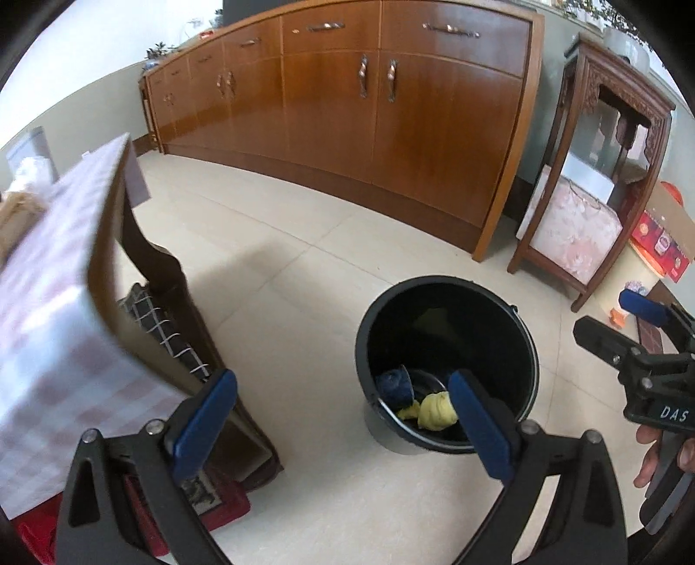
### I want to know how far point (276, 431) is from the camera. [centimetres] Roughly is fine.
46cm

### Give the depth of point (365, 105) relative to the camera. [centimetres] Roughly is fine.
64cm

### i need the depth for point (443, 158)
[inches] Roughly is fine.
24in

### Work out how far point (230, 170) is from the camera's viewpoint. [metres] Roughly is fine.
1.20m

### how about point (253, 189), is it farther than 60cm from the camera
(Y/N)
Y

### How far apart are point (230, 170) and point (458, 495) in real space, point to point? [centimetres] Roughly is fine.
156cm

